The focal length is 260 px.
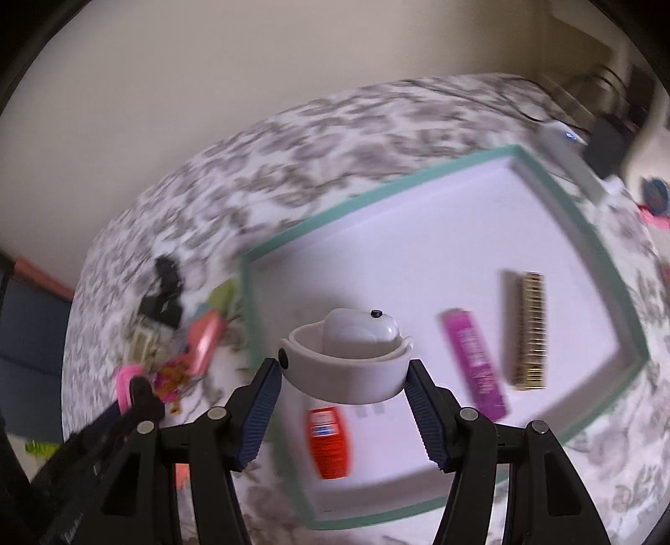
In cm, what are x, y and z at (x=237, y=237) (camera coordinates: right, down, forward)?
(-11.6, -6.6, 27.0)

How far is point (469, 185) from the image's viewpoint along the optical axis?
202 mm

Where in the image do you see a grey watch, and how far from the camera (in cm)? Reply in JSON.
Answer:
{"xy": [348, 365], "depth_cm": 9.1}

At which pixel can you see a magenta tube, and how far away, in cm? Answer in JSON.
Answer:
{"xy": [475, 356], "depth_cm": 14.7}

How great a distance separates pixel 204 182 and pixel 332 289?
1.028 feet

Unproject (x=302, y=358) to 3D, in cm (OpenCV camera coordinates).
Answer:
(-1.4, 2.4, 9.7)

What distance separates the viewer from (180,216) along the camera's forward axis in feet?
1.101

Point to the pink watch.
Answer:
(126, 377)

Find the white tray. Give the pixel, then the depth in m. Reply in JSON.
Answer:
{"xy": [418, 237], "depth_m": 0.201}

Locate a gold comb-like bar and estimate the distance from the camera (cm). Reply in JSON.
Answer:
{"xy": [530, 327], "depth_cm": 13.3}

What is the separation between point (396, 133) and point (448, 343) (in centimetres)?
23.9

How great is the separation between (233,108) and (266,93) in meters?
0.069

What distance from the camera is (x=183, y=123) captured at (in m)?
0.355

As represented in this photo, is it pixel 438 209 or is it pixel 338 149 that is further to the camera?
pixel 338 149

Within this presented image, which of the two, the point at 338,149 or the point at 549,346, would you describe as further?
the point at 338,149

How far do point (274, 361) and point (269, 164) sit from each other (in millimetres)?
289

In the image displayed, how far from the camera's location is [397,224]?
21.1cm

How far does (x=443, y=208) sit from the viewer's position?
20.3 centimetres

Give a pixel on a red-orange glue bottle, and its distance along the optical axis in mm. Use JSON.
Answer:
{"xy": [329, 436], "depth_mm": 151}

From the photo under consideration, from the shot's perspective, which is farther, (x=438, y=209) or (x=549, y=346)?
(x=438, y=209)

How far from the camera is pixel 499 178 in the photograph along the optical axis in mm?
196

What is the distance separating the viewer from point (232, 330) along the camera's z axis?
229 mm

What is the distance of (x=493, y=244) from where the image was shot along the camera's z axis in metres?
0.179
